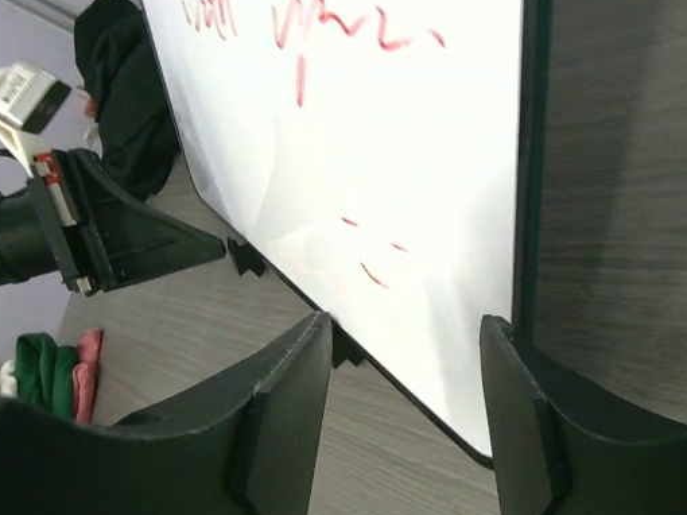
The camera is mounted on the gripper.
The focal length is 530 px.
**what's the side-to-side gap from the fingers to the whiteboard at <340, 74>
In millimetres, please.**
Looks like 25 mm left.

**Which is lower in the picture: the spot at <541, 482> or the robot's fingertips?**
In the picture, the spot at <541, 482> appears lower than the robot's fingertips.

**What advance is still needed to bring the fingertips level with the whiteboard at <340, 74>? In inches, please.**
I'd say 4.0 in.

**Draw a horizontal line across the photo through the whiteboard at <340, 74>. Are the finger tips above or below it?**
The finger tips appear below the whiteboard at <340, 74> in the photo.

